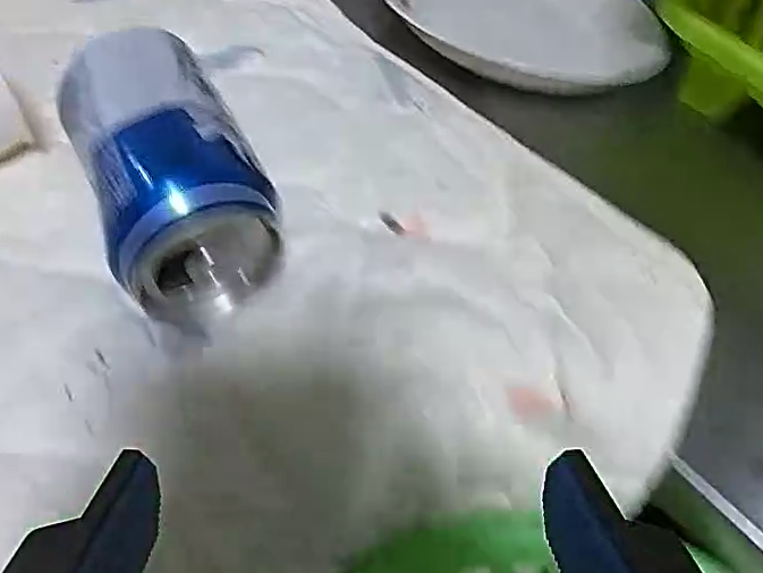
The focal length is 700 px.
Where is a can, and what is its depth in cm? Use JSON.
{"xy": [187, 201], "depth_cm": 21.4}
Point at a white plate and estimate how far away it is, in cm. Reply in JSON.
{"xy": [490, 1], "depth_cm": 43.4}
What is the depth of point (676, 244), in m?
0.318
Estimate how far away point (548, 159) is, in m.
0.348
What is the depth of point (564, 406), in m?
0.246
